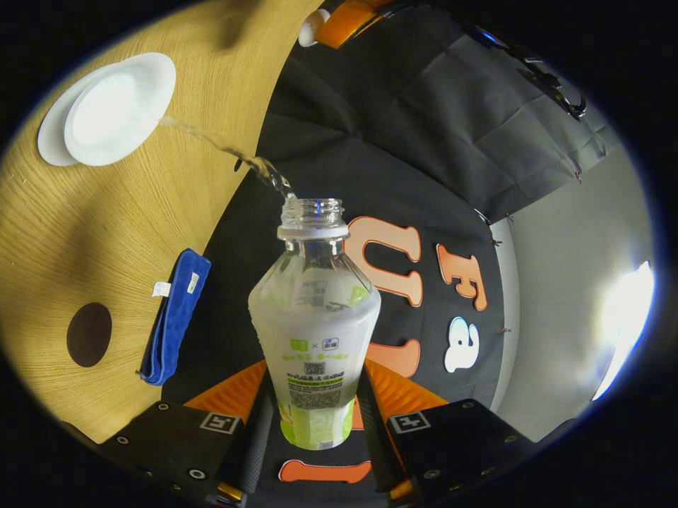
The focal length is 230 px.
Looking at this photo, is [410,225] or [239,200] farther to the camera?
[410,225]

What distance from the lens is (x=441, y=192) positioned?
0.896 m

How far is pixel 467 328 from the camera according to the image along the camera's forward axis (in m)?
0.703

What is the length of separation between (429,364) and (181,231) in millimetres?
736

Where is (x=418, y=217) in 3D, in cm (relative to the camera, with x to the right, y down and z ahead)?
(29.5, -15.2, 79.6)

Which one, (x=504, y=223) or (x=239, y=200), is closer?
(x=239, y=200)

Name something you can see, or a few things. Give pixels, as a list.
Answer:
- dark round coaster [89, 334]
- clear plastic water bottle [314, 331]
- white porcelain teacup [119, 109]

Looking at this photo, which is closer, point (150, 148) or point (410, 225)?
point (150, 148)

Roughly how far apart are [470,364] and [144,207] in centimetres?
100.8

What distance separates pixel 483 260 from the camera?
941mm

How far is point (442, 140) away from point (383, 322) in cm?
78.1

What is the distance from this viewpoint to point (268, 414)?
8.4cm

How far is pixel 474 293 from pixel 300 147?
89.5cm

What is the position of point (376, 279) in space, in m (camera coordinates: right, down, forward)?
(0.102, 0.078, 0.609)

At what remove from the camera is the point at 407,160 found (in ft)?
2.711

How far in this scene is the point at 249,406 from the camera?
75mm

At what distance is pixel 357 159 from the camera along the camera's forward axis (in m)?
0.708

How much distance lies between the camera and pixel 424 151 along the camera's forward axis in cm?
77.6
